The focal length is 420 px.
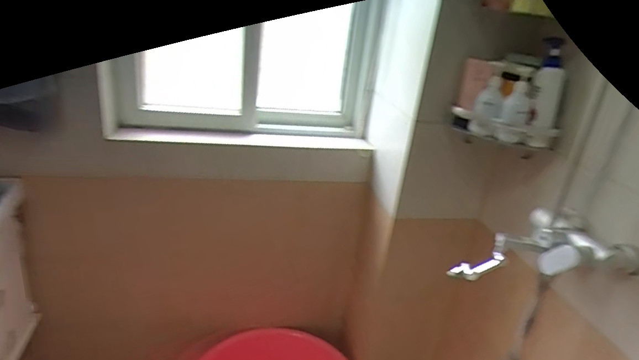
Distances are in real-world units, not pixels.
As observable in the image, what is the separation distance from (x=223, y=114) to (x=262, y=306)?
0.839 metres

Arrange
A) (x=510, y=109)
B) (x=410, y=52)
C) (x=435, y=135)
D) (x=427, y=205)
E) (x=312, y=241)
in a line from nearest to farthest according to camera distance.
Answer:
1. (x=510, y=109)
2. (x=435, y=135)
3. (x=427, y=205)
4. (x=410, y=52)
5. (x=312, y=241)

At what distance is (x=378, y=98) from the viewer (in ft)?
4.885

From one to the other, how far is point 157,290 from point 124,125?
1.973 ft

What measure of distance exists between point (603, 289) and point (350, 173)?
2.749 ft

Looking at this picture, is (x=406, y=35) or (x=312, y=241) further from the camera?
(x=312, y=241)

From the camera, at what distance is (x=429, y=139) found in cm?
116.2

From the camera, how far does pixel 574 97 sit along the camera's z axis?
95.2 centimetres

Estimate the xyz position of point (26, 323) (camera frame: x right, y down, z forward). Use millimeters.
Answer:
(-955, 466, 1355)

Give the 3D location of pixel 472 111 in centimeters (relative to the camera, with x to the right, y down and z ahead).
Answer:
(38.8, -17.3, 105.1)

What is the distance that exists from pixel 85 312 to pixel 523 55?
1649 mm

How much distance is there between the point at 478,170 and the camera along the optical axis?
1259mm

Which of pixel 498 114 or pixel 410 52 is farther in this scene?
pixel 410 52

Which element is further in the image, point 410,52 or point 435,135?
point 410,52

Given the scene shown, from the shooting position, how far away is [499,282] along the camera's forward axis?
4.046 feet

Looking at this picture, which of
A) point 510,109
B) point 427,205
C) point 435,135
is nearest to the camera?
point 510,109

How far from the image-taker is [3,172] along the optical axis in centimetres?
135.8

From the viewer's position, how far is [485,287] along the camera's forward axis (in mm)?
1283

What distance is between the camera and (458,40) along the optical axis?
1050 millimetres

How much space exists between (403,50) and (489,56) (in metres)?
0.374

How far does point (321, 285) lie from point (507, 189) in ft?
2.825

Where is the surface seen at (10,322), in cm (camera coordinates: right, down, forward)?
(-92.6, 42.4, 124.3)

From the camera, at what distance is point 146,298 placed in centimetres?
151.1
